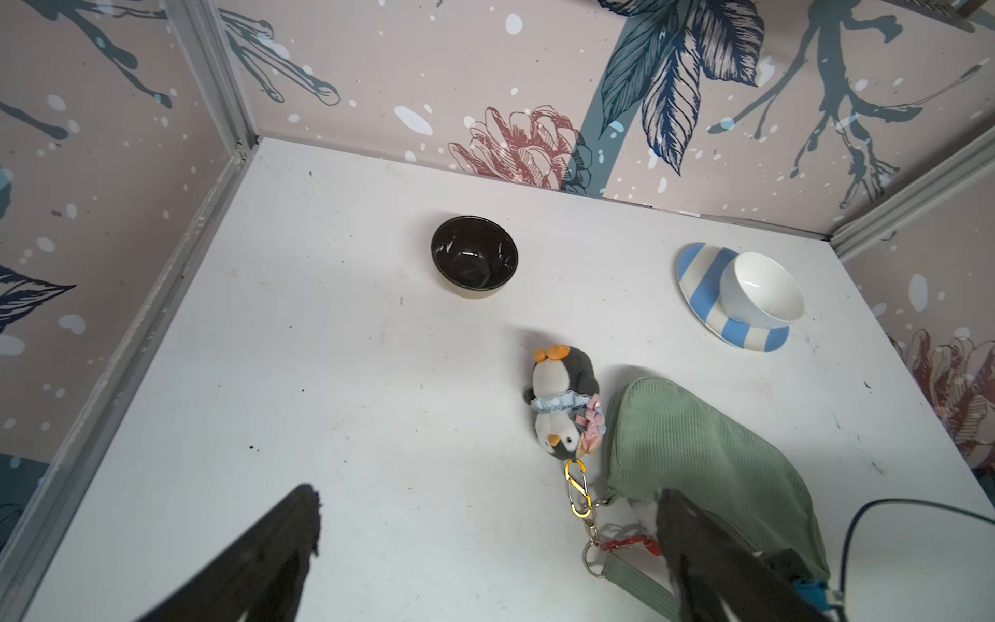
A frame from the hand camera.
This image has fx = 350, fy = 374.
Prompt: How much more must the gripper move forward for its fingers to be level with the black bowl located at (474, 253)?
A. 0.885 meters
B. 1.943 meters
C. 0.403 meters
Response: C.

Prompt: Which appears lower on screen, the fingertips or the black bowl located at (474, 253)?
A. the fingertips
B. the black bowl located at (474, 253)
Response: A.

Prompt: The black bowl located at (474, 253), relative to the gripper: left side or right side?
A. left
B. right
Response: A.

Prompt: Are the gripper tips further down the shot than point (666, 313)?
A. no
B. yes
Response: B.

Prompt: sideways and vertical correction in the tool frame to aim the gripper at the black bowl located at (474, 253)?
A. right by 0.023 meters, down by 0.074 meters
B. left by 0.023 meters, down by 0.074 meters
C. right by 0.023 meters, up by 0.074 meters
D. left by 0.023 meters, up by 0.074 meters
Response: B.

